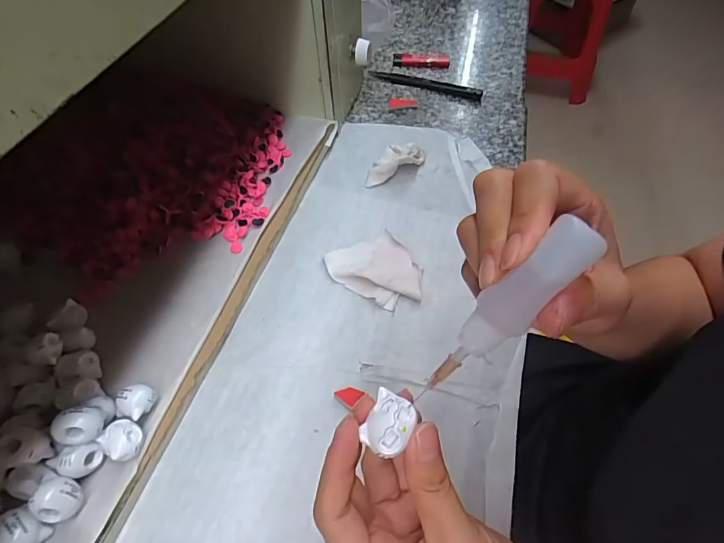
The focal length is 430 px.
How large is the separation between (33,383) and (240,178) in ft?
0.74

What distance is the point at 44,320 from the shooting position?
13.31 inches

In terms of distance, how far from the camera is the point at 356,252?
39.2 cm

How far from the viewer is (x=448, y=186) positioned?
459 millimetres

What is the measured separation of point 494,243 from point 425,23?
2.232 feet

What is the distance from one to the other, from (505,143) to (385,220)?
0.660 feet

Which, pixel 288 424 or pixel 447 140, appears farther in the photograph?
pixel 447 140

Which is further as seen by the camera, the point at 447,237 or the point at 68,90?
the point at 447,237

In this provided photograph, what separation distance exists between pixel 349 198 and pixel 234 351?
0.19 metres

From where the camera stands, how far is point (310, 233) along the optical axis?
410 millimetres

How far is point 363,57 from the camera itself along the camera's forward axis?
49.2 cm

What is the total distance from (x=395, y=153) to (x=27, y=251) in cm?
34.7

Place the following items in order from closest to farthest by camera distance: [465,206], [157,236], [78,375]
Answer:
[78,375] → [157,236] → [465,206]

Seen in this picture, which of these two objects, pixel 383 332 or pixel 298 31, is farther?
pixel 298 31

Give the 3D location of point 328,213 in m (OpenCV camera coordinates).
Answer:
(-0.033, -0.057, 0.426)

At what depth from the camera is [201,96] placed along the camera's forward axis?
0.48 m

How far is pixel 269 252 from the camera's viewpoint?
0.39m

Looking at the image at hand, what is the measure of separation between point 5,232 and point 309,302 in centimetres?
26.6

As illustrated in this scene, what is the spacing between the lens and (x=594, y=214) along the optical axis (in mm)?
178

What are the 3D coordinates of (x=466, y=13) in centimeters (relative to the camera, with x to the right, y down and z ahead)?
(18.7, -45.9, 75.4)

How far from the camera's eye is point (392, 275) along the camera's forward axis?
1.206 feet

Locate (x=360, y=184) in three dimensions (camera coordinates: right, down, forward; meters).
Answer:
(-0.001, -0.091, 0.449)

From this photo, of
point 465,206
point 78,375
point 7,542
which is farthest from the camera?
point 465,206
